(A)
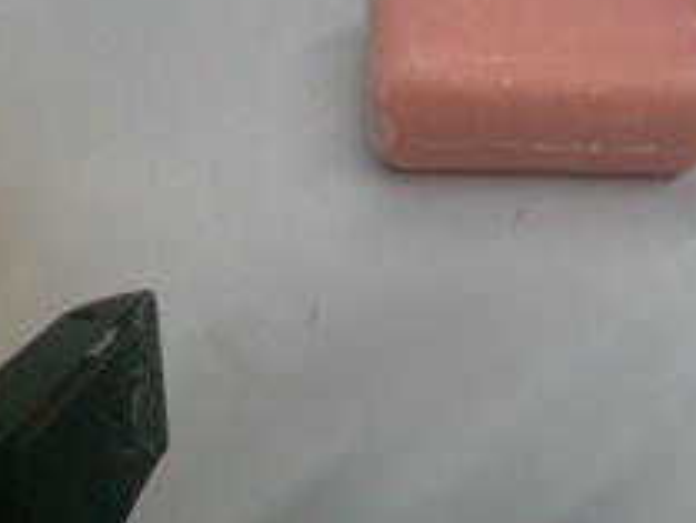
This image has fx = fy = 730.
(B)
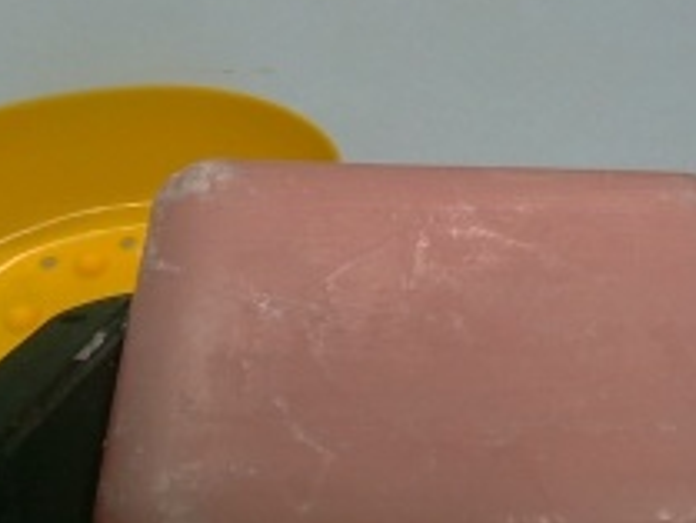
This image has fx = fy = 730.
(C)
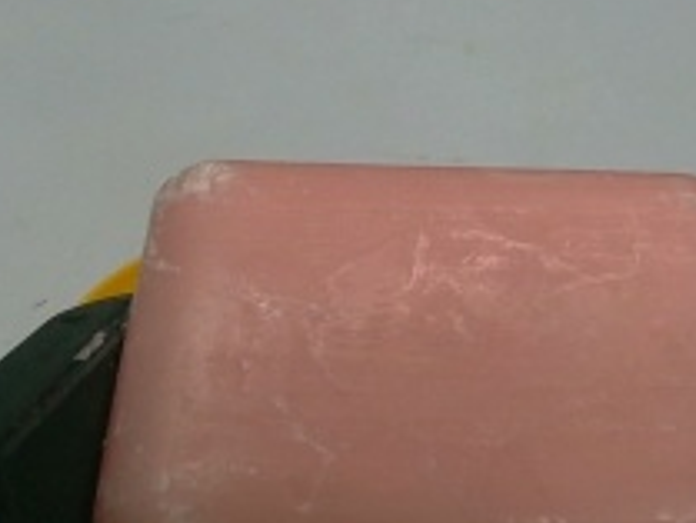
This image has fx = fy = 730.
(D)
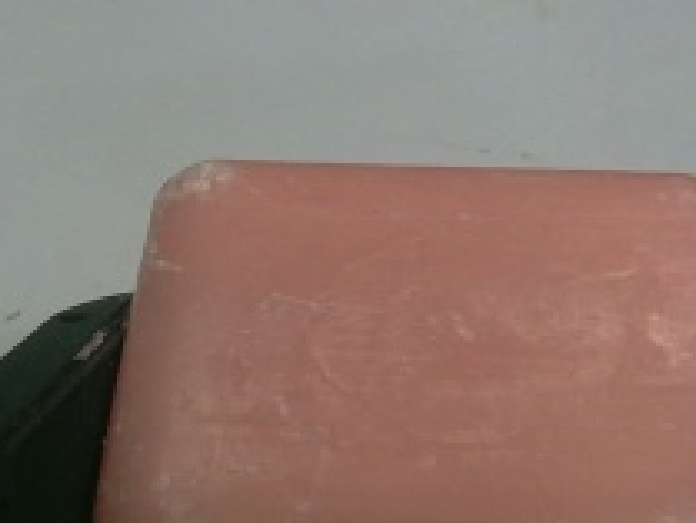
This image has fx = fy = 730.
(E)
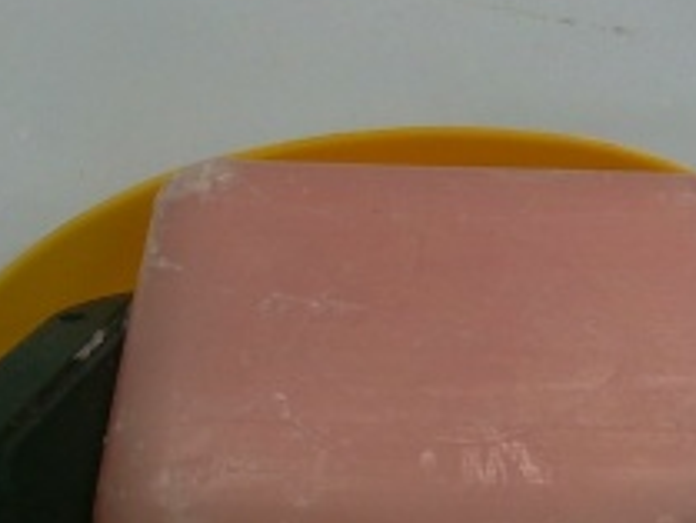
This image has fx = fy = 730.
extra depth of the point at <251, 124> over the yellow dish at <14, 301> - 0.076 meters
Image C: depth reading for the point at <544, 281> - 0.079 meters
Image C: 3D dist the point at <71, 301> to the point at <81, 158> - 0.067 meters
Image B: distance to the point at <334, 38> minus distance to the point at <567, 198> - 0.202 meters
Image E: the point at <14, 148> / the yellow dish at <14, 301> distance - 0.085 meters
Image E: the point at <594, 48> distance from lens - 0.182 meters
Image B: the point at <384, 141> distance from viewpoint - 0.255 meters
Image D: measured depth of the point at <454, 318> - 0.077 meters
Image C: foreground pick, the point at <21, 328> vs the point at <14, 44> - the point at <21, 328>
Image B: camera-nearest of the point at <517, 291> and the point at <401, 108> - the point at <517, 291>
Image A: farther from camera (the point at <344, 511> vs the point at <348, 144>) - the point at <348, 144>
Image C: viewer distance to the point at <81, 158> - 0.284 meters
